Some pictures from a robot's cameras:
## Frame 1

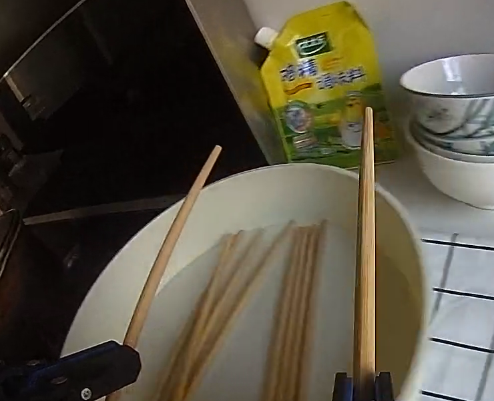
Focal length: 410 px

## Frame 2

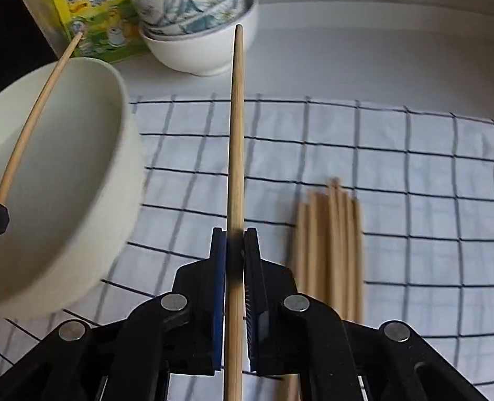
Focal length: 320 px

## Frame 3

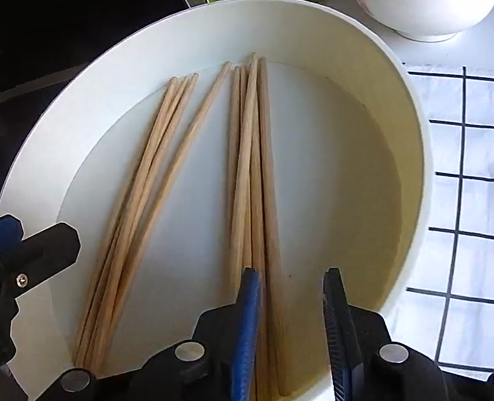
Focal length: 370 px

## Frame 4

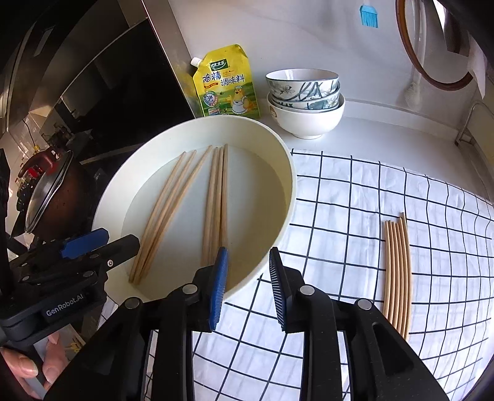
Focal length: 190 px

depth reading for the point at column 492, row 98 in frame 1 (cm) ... 21.7
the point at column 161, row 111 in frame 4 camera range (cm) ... 34.0
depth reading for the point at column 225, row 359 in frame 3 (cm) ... 7.8
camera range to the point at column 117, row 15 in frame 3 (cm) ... 35.4
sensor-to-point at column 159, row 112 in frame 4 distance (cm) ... 34.3
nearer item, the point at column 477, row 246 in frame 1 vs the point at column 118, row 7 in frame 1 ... point at column 477, row 246 in frame 1
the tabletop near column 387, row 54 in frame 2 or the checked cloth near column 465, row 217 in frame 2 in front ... checked cloth
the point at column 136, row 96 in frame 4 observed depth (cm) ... 30.4
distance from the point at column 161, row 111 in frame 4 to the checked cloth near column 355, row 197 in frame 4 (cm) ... 40.3
